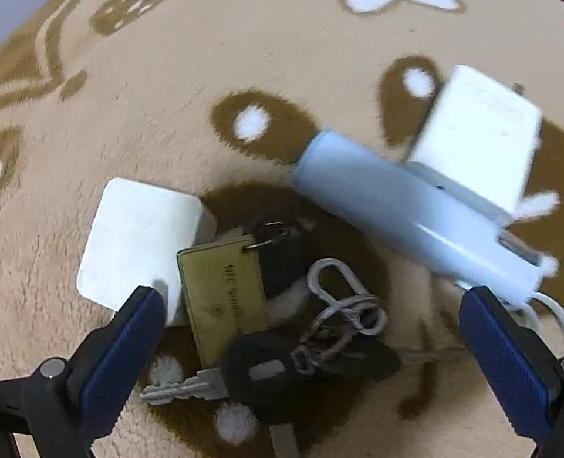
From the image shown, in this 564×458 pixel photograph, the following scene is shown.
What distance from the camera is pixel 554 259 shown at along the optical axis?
5.49 inches

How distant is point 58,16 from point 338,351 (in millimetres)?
345

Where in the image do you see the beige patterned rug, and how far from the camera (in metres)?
(177,68), 0.183 metres

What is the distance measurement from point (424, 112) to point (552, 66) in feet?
0.411

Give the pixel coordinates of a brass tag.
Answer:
(224, 294)

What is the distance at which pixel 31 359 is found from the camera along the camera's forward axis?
13.6 centimetres

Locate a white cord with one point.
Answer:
[561, 320]

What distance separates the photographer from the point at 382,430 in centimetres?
12.6

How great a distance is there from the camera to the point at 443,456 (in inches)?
4.67

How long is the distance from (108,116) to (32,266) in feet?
0.293

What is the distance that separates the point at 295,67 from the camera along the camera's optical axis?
177 mm

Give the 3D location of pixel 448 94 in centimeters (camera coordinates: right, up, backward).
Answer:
(7.4, 5.9, -14.1)

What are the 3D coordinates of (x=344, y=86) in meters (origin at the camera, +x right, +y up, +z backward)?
(0.031, 0.072, -0.172)

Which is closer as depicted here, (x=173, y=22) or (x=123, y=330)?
(x=123, y=330)

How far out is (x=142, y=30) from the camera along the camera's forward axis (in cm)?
20.1

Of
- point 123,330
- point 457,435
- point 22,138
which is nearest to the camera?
point 123,330

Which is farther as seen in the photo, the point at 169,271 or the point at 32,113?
the point at 32,113

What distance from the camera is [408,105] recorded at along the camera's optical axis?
0.546 feet

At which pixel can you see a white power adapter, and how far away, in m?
[479, 141], 0.133 m

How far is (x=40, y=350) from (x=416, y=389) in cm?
16.8

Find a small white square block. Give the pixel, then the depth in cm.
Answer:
(139, 244), 12.9 cm

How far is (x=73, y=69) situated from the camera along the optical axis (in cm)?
20.0
